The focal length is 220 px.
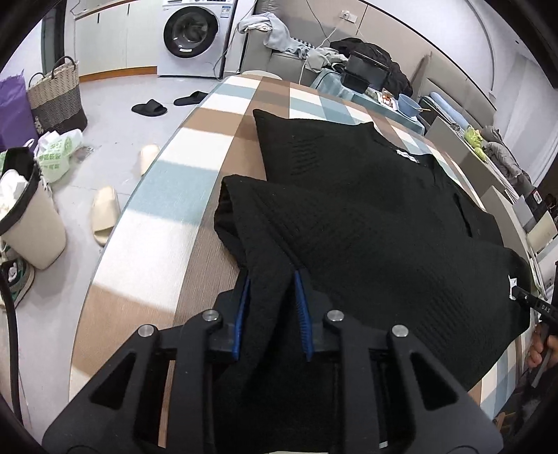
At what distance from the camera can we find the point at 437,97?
71.02 inches

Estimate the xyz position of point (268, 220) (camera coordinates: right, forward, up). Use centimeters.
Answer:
(-0.3, 14.8, -0.1)

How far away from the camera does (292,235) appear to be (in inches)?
5.72

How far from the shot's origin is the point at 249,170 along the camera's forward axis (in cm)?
21.0

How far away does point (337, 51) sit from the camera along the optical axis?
4.151 ft

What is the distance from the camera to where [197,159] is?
20.6cm

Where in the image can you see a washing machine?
(191, 35)

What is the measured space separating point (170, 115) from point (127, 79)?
1.206 m

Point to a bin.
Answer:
(24, 217)

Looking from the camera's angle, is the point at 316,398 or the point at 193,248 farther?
the point at 193,248

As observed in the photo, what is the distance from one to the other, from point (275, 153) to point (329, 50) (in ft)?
5.465

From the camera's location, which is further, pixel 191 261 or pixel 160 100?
pixel 160 100

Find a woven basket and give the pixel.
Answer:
(56, 94)

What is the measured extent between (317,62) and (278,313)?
5.665 ft

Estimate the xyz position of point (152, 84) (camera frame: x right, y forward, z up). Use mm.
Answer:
(-1106, 1470, 1243)

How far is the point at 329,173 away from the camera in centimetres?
21.7

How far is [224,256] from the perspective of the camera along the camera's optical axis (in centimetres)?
14.9

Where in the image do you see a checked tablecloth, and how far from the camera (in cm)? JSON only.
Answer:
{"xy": [195, 147], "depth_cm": 21.8}

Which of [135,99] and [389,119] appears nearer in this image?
[389,119]

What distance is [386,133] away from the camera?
1.303 feet

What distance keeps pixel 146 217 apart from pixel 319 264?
0.455ft
